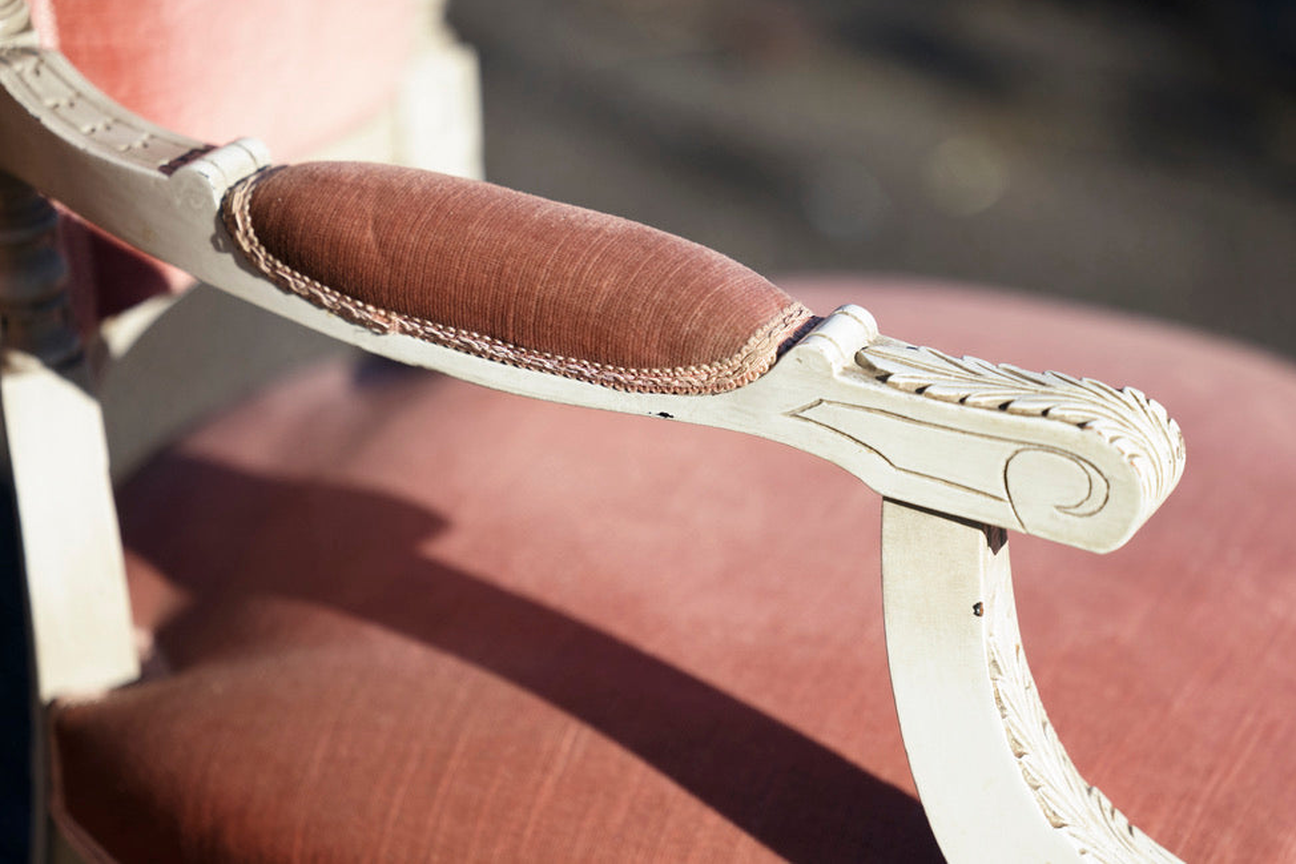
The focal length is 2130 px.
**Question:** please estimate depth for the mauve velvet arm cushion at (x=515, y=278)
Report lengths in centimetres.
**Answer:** 72.5 cm

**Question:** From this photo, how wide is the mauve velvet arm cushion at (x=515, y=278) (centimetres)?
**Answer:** 5.7 cm

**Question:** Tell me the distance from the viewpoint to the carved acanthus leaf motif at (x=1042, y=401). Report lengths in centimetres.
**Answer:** 67.4 cm

